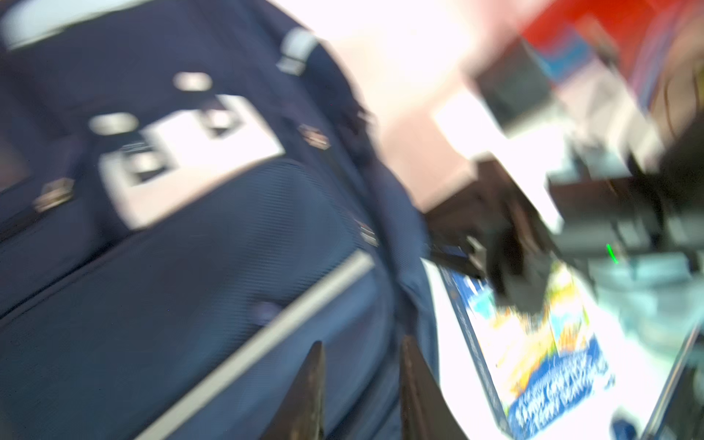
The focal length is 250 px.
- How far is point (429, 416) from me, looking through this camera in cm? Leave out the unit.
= 6.1
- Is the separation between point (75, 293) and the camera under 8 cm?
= no
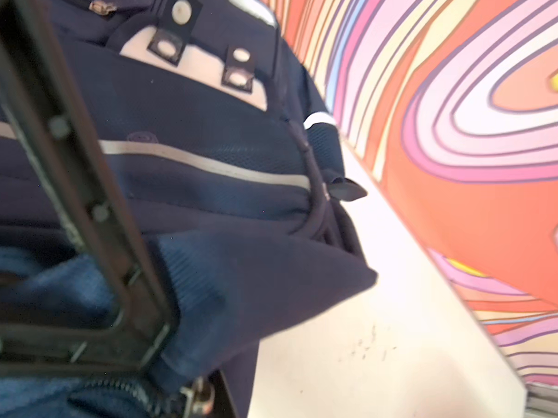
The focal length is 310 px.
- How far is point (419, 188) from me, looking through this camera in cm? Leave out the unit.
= 49.6
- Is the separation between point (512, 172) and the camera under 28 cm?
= no
